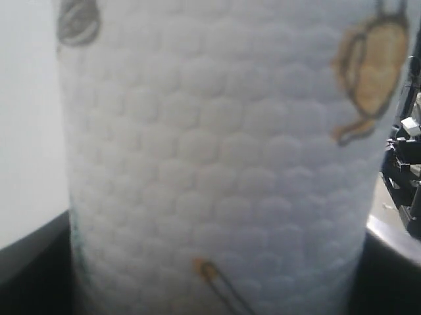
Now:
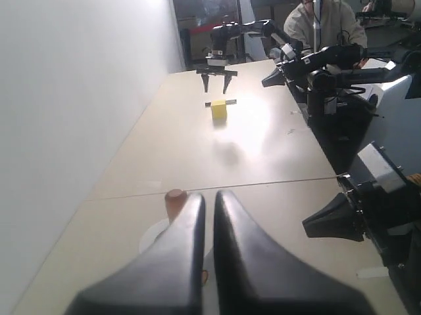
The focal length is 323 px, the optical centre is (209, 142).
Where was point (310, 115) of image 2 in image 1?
[417, 218]
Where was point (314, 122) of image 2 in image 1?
[419, 229]
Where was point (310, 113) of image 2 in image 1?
[416, 216]
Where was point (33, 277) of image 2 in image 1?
out of view
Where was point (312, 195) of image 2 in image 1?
out of view
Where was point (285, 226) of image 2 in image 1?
out of view
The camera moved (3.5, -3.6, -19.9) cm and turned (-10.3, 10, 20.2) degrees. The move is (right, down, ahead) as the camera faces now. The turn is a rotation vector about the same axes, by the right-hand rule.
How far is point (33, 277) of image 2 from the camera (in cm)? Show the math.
In image 1: out of view, so can't triangulate
Depth by eye: about 69.4 cm
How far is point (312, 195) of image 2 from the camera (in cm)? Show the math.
In image 1: out of view, so can't triangulate
Depth by eye: about 77.5 cm
